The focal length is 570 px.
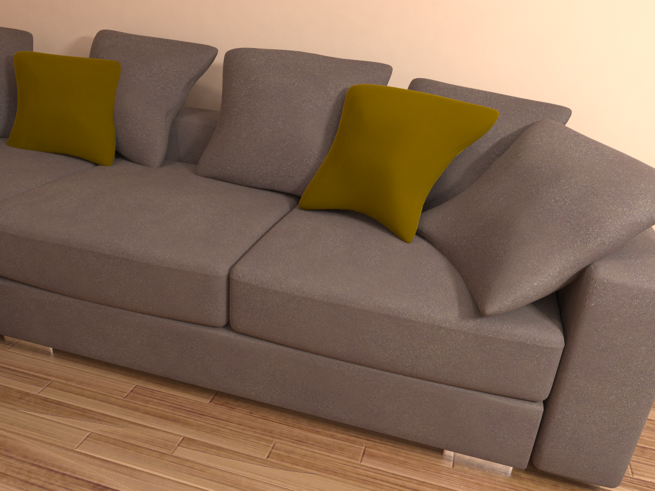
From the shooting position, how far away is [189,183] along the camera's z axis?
241 centimetres

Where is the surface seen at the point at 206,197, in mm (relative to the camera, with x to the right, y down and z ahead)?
(-484, -193, 2265)

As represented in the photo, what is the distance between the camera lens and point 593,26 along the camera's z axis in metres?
2.52

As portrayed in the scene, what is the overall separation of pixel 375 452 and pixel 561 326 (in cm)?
72

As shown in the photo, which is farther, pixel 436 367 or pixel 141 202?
pixel 141 202

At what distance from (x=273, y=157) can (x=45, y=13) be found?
188 cm

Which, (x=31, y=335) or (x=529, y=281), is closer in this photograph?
(x=529, y=281)

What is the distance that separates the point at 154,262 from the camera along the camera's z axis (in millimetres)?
1843

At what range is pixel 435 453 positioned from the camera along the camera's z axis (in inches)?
73.9

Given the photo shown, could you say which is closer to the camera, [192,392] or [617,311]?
[617,311]

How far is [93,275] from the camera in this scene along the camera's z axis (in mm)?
1933

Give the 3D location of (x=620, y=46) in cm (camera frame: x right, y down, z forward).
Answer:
(130, -88, 252)

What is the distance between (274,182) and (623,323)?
1437mm

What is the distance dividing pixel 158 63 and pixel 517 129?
1.66 m

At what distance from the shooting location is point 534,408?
1675 millimetres

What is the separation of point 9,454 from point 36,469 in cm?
12

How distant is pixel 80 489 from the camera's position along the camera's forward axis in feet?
5.37

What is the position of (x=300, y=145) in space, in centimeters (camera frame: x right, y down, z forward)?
(-11, -41, 232)

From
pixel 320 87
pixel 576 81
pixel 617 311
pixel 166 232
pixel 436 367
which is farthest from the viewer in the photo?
pixel 576 81

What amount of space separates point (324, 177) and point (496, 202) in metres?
0.70

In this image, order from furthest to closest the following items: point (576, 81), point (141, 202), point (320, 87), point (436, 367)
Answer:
1. point (576, 81)
2. point (320, 87)
3. point (141, 202)
4. point (436, 367)

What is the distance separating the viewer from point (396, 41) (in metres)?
2.77

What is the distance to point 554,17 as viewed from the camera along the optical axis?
2.55 metres
